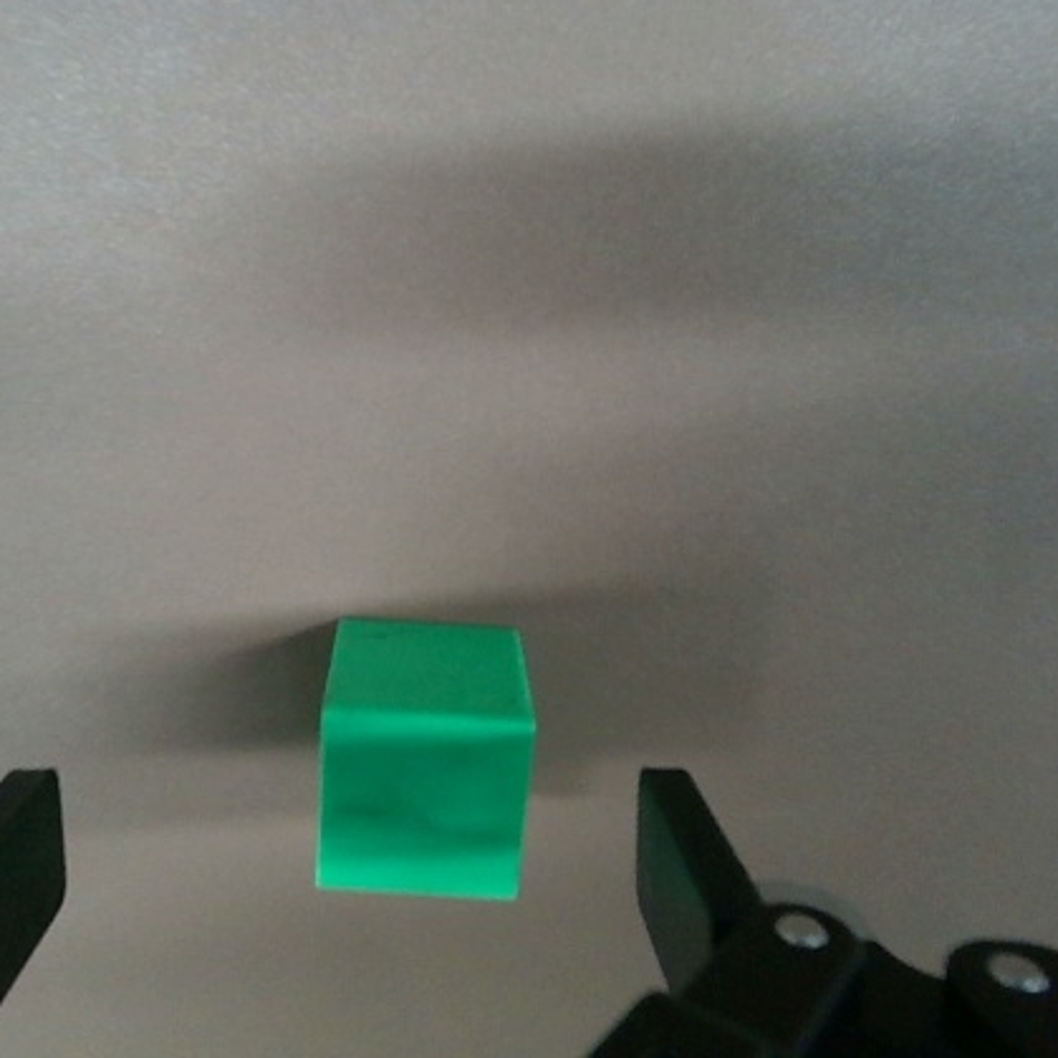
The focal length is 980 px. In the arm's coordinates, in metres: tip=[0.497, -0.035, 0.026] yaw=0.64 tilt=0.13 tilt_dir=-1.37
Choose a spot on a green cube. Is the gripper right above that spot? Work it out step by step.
Green cube: pixel (425, 756)
Going straight down, the gripper lands at: (352, 832)
Error right in the picture ~ 0.013 m
Error up in the picture ~ 0.015 m
Picture right, in the arm's axes = (cos(yaw), sin(yaw)) = (cos(0.64), sin(0.64)) = (0.802, 0.597)
Picture up, in the arm's axes = (-sin(yaw), cos(yaw)) = (-0.597, 0.802)
Move = error right * picture right + error up * picture up = 0.013 * (0.802, 0.597) + 0.015 * (-0.597, 0.802) = (0.001, 0.020) m
New position = tip + move = (0.497, -0.035) + (0.001, 0.020) = (0.498, -0.015) m
Length of the move = sqrt(0.001**2 + 0.020**2) = 0.02002 m
Lined up (within 0.02 m)? 0.02002 >= 0.02, so no
